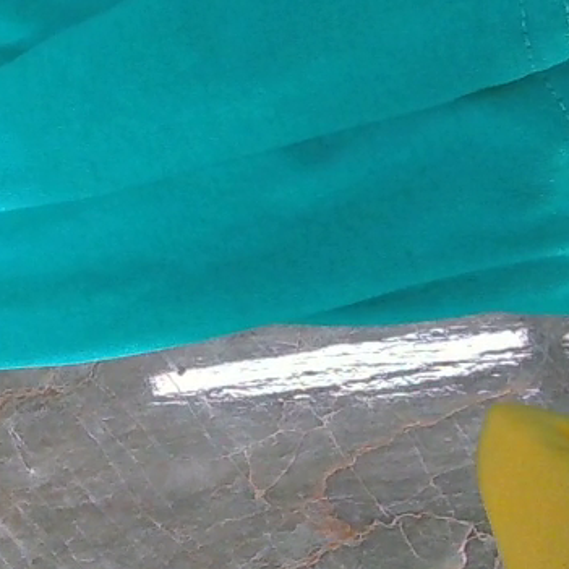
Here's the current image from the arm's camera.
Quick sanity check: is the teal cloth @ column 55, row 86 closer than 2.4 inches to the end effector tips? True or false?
false

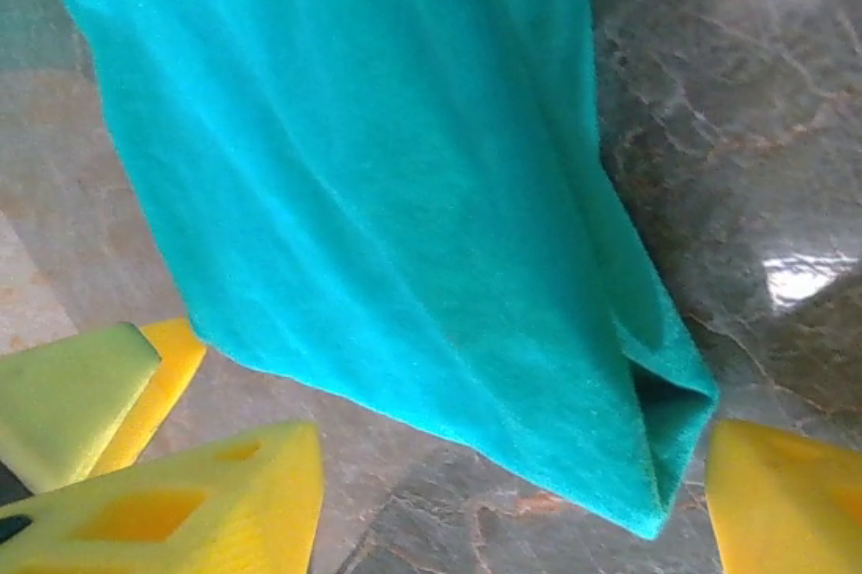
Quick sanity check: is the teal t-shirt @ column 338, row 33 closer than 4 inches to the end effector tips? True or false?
true

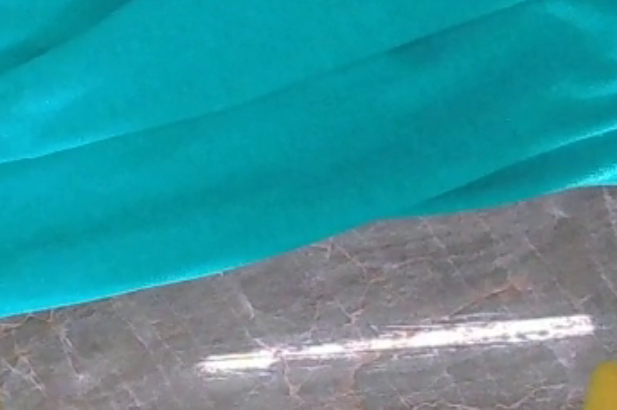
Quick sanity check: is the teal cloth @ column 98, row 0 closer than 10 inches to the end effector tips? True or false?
true

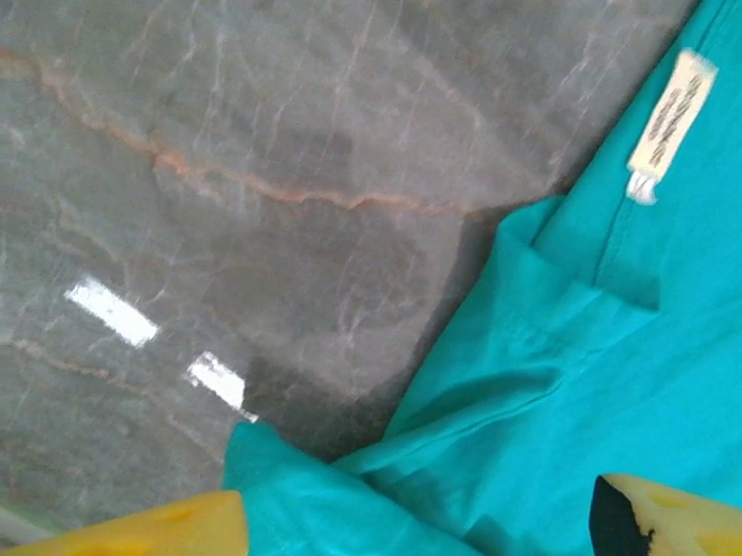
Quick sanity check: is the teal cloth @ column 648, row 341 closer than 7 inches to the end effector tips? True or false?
true

